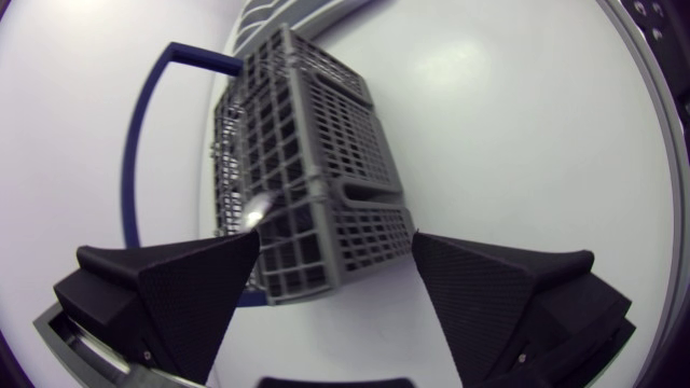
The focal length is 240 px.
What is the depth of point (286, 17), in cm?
36.4
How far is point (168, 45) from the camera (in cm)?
15.6
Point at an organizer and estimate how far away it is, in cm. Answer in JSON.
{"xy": [356, 227], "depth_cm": 14.3}
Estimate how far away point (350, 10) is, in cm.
29.0
